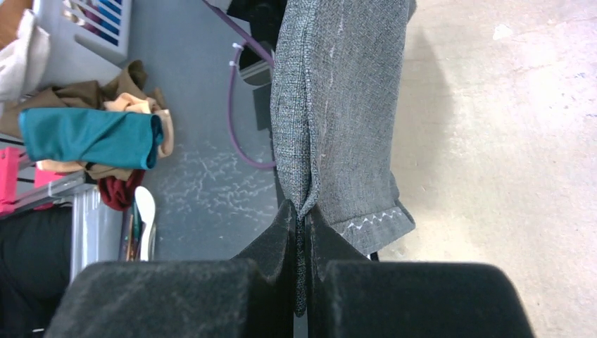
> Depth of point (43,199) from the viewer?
65.3 cm from the camera.
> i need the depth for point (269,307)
Approximately 5.0 cm.
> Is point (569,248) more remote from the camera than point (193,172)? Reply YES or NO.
NO
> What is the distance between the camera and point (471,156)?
It's 32.2 cm away.
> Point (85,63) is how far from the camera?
53.4 cm, roughly.
